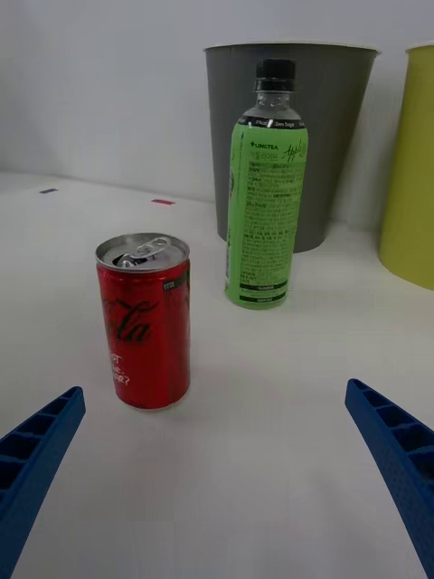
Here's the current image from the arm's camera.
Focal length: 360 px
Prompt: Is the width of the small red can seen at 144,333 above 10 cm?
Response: No

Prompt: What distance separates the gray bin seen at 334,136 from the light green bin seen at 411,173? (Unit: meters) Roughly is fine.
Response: 0.09 m

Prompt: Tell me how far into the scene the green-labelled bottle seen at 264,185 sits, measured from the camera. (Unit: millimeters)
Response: 280 mm

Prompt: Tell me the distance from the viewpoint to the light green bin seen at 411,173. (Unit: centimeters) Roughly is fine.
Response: 37 cm

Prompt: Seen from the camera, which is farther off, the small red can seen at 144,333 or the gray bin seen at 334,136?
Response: The gray bin

